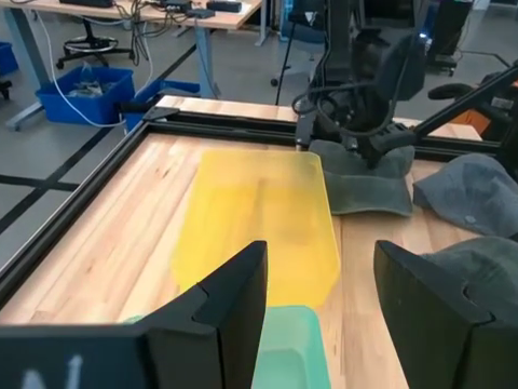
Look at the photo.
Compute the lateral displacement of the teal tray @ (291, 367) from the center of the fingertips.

1.0 cm to the left.

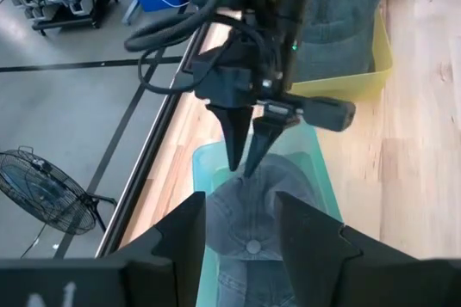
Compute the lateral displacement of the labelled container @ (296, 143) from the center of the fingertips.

12.0 cm to the right.

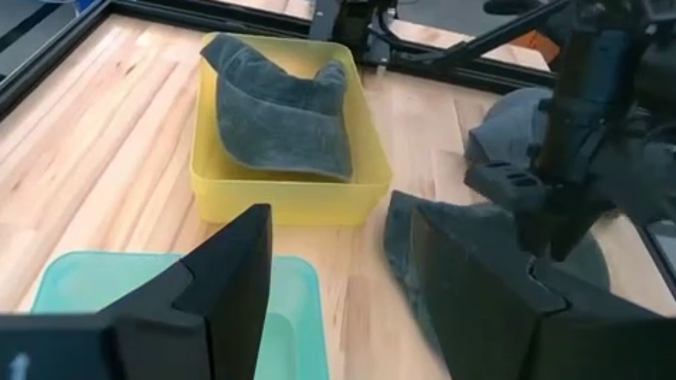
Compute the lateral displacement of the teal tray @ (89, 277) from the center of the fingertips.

16.8 cm to the left.

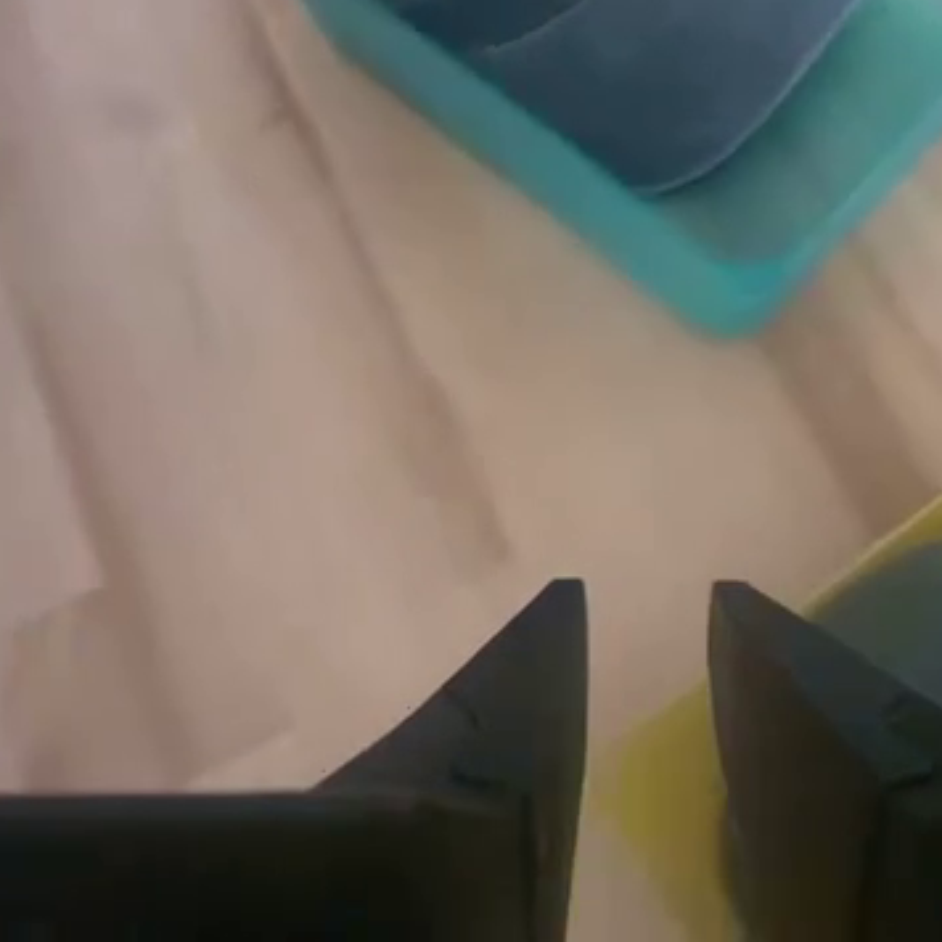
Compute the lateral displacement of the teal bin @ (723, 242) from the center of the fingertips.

4.5 cm to the right.

